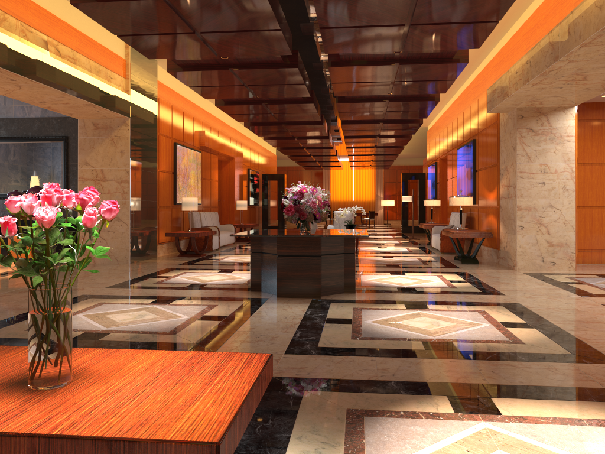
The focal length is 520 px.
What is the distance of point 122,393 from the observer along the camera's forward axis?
4.81 ft

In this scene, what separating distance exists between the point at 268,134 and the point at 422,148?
13.7m

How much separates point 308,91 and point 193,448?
932cm

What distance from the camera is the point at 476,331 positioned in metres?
4.47

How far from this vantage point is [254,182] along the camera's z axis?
21.6 metres

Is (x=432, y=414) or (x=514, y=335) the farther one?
(x=514, y=335)

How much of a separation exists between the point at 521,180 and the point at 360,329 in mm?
5495

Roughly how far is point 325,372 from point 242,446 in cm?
111

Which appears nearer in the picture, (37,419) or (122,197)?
(37,419)

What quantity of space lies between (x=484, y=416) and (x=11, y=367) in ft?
7.08

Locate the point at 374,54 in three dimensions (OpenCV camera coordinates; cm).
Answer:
(109, -230, 791)

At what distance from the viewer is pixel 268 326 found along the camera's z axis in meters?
4.67

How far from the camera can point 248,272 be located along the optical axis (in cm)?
857

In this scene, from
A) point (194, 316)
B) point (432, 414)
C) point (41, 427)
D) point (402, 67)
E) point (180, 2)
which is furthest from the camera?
point (402, 67)

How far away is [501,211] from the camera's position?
9.72 metres

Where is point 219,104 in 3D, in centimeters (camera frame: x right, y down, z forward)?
(-181, -221, 1144)

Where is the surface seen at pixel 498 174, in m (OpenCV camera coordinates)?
(3.68, -0.59, 9.82)

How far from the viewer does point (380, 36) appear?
6824 mm

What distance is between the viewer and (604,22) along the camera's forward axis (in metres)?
4.87

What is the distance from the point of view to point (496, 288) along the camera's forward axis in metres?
6.87

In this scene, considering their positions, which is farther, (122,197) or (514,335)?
(122,197)

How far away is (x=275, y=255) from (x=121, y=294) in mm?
1926

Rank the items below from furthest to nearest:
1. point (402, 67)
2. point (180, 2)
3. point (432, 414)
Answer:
point (402, 67), point (180, 2), point (432, 414)
